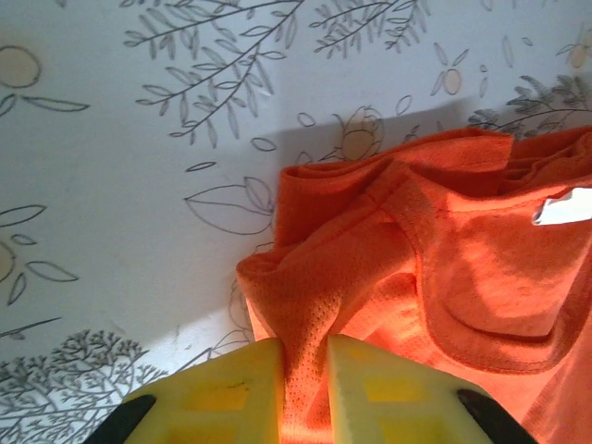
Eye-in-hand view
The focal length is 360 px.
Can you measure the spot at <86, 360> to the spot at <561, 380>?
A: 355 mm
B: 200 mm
B

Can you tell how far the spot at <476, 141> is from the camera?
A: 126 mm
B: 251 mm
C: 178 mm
A

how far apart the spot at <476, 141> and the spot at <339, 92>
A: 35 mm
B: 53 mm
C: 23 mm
B

